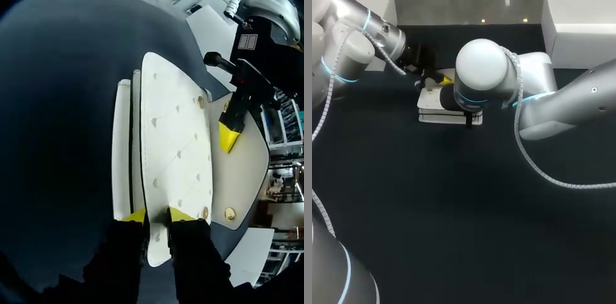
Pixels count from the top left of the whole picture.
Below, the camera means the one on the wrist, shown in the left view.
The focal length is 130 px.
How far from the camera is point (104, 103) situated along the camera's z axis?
0.142 meters

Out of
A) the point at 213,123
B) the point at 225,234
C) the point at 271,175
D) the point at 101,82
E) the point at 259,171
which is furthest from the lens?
the point at 271,175

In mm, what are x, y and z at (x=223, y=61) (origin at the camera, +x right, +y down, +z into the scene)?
(65, -86, 92)

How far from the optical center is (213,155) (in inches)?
7.28

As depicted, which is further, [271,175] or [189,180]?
[271,175]

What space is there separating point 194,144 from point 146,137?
0.073 meters

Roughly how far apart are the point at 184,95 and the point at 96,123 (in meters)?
0.110

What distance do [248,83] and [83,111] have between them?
0.600ft

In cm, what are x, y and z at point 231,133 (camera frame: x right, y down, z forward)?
(9.7, -2.3, 14.3)

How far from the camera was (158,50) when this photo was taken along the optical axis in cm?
21.1

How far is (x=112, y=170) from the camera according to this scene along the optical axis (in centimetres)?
13.8

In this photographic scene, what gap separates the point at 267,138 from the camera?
5.431ft

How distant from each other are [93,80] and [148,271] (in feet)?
0.894

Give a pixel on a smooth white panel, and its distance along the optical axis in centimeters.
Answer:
[248, 164], 12.7 centimeters

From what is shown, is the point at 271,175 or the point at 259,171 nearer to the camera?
the point at 259,171

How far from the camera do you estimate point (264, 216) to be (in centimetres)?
242.4

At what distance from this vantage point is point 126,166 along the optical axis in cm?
13.9

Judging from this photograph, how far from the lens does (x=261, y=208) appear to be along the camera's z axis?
8.526ft
